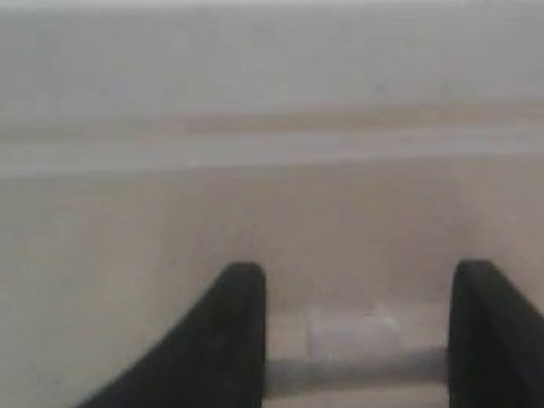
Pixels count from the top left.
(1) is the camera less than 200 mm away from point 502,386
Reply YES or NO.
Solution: YES
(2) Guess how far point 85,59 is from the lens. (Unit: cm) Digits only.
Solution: 11.9
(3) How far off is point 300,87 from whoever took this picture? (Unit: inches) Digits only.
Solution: 4.8
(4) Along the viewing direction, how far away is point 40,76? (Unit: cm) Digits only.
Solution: 12.0
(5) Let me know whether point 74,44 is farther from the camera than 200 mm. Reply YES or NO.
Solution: NO
